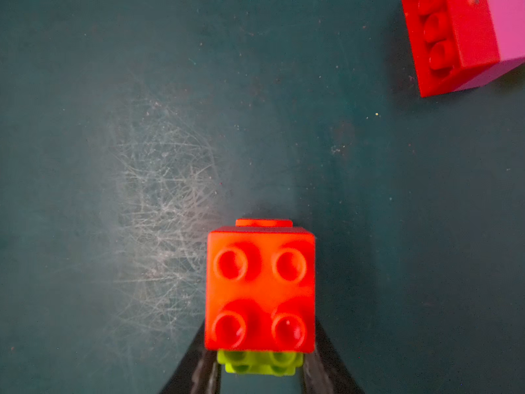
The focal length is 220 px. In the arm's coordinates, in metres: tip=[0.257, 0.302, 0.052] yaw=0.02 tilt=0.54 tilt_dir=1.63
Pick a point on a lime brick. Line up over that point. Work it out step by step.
Lime brick: pixel (260, 365)
Spot straight below the gripper: (255, 285)
Offset right in the image: about 0.003 m
Offset up in the image: about -0.008 m
Image right, in the arm's axes = (cos(yaw), sin(yaw)) = (cos(0.02), sin(0.02)) = (1.000, 0.020)
Image up, in the arm's axes = (-sin(yaw), cos(yaw)) = (-0.020, 1.000)
Move = offset right * image right + offset up * image up = 0.003 * (1.000, 0.020) + (-0.008) * (-0.020, 1.000) = (0.003, -0.008) m
Goal = tip + move = (0.257, 0.302) + (0.003, -0.008) = (0.260, 0.294) m
Length of the move = sqrt(0.003^2 + (-0.008)^2) = 0.009 m
Lined up to begin with (within 0.02 m)? 0.009 < 0.02, so yes
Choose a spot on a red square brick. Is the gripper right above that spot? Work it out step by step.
Red square brick: pixel (260, 290)
Spot straight below the gripper: (255, 285)
Offset right in the image: about 0.002 m
Offset up in the image: about 0.020 m, after correcting for the viewing angle (in raw pixels, the point is below the landing spot)
Image right, in the arm's axes = (cos(yaw), sin(yaw)) = (cos(0.02), sin(0.02)) = (1.000, 0.020)
Image up, in the arm's axes = (-sin(yaw), cos(yaw)) = (-0.020, 1.000)
Move = offset right * image right + offset up * image up = 0.002 * (1.000, 0.020) + 0.020 * (-0.020, 1.000) = (0.002, 0.020) m
Goal = tip + move = (0.257, 0.302) + (0.002, 0.020) = (0.259, 0.322) m
Length of the move = sqrt(0.002^2 + 0.020^2) = 0.02010 m
Lined up (within 0.02 m)? 0.02010 >= 0.02, so no
